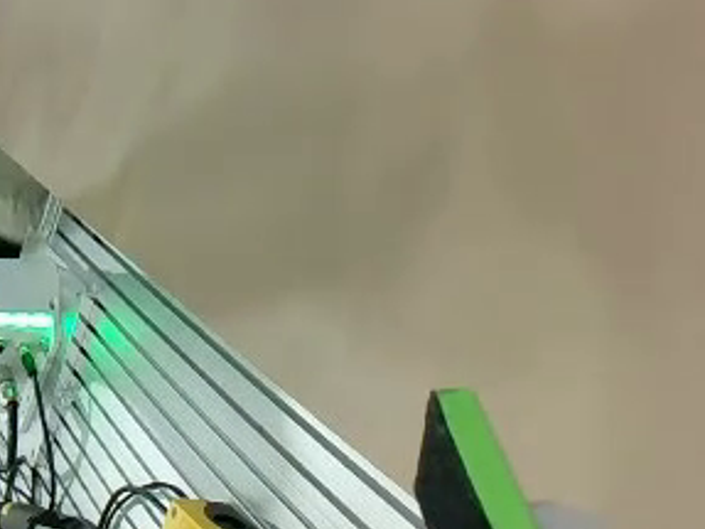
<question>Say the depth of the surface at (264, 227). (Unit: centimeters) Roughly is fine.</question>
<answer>Roughly 47 centimeters.</answer>
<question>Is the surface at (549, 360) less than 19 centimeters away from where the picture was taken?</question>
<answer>No.</answer>
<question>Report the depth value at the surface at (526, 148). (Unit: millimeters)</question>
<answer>Roughly 343 millimeters.</answer>
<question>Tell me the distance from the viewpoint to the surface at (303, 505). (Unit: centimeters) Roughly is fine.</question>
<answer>Roughly 64 centimeters.</answer>
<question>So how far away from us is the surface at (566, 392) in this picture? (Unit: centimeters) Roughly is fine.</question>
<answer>Roughly 31 centimeters.</answer>
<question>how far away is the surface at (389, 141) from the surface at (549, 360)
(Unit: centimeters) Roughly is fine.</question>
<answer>Roughly 14 centimeters.</answer>
